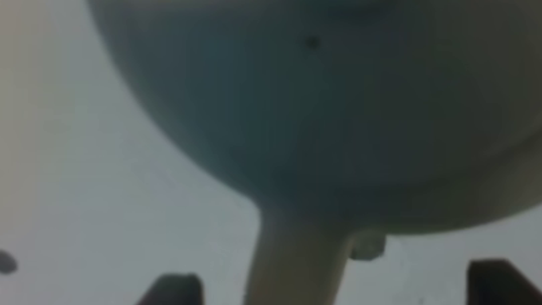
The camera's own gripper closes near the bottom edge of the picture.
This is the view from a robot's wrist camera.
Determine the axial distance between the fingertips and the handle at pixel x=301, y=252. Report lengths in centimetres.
5.2 centimeters
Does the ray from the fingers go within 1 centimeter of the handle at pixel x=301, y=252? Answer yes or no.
no
